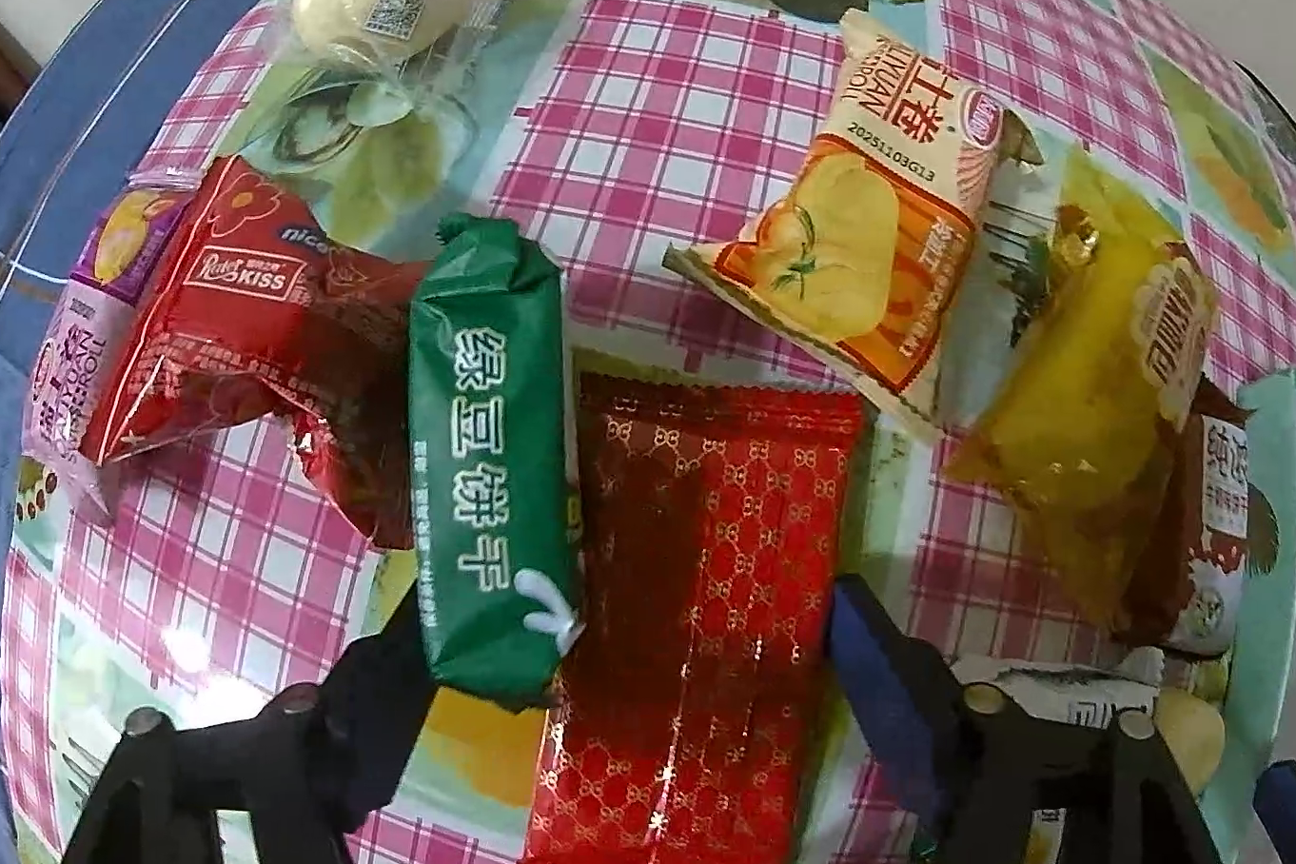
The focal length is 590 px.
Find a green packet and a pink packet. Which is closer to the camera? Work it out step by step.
Green packet: at (487, 318), depth ≈ 8.4 cm
Pink packet: at (154, 210), depth ≈ 11.0 cm
Depths: 8.4 < 11.0
Answer: green packet
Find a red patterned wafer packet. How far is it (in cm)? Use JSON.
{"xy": [260, 318], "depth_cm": 8.5}
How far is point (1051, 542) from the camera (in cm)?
11.2
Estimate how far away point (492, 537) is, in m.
0.08
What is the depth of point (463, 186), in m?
0.14
